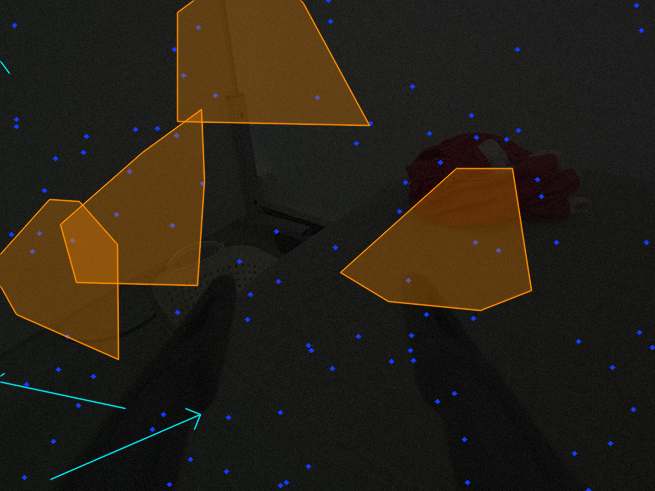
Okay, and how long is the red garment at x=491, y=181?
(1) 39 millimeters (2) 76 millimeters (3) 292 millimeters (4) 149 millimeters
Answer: 4
